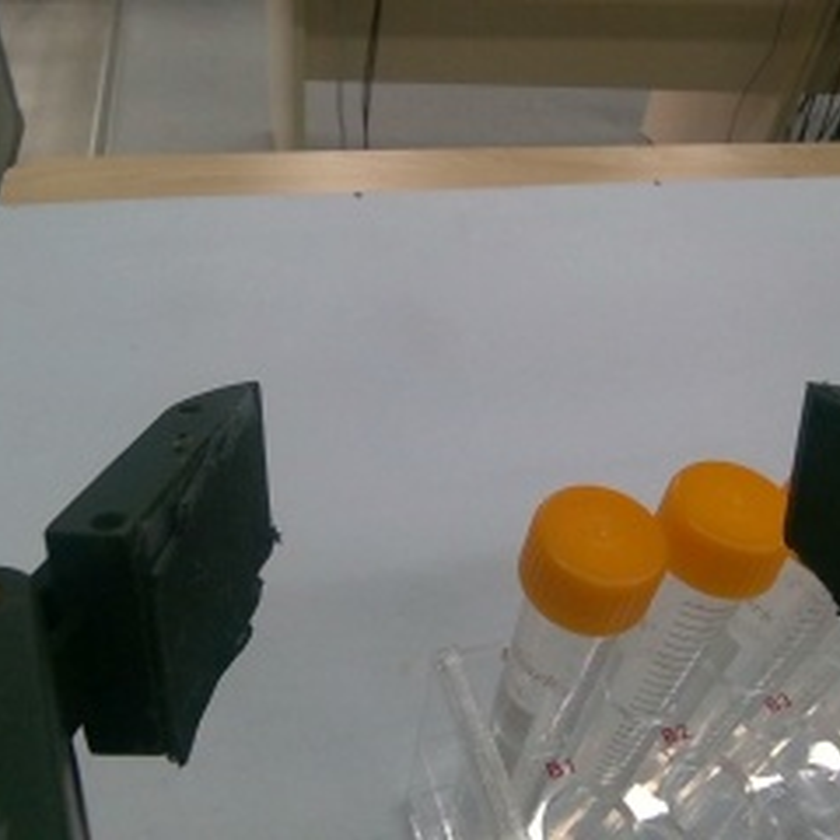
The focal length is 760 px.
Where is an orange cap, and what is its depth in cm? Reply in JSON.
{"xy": [593, 561], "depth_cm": 10.8}
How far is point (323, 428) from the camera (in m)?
0.296
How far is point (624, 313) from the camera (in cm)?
38.2
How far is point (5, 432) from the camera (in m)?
0.277
